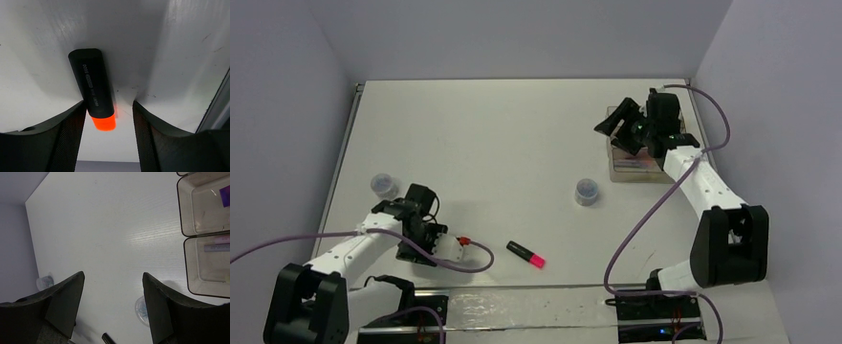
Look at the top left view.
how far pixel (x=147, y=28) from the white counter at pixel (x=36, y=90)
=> 12.1 centimetres
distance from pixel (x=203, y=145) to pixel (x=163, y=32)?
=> 7.1 centimetres
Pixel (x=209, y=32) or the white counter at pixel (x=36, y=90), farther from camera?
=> the white counter at pixel (x=36, y=90)
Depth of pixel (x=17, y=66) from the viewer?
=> 11.8 centimetres
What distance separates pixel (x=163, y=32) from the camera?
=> 8.7 centimetres
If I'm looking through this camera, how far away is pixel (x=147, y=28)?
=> 8.6 centimetres
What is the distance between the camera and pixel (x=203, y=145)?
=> 3.7 centimetres
